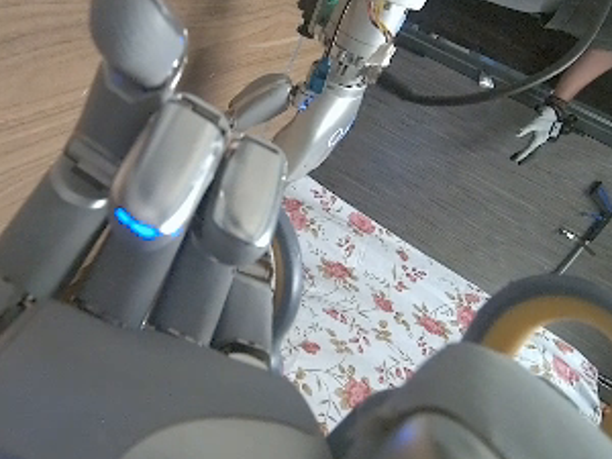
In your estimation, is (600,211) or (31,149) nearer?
(31,149)

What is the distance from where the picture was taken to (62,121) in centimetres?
30.1

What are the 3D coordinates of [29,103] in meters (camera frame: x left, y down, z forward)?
(0.180, -0.076, 0.265)

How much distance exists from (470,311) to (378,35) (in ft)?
3.265

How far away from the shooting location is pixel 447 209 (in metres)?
2.054

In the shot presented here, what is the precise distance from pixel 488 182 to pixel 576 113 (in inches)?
13.53

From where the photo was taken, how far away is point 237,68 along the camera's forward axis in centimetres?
53.5

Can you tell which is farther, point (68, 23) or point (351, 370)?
point (351, 370)

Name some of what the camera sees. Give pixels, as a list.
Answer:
- handle ring [574, 349]

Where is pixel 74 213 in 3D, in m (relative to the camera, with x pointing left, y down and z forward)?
(0.048, -0.003, 0.086)

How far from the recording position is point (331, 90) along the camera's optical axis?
406mm

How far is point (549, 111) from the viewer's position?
1773mm

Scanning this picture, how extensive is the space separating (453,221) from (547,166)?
0.369 metres

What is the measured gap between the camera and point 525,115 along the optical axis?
6.074 feet

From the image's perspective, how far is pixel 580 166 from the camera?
186.9 cm

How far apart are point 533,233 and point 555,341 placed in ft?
2.677

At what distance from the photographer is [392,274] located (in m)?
1.231
